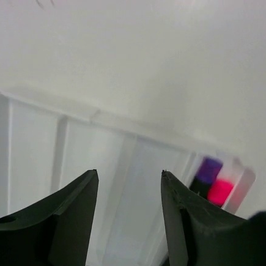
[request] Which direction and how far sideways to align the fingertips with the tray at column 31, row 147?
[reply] Left by 15.6cm.
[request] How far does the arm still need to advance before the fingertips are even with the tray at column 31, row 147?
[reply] 15.7cm.
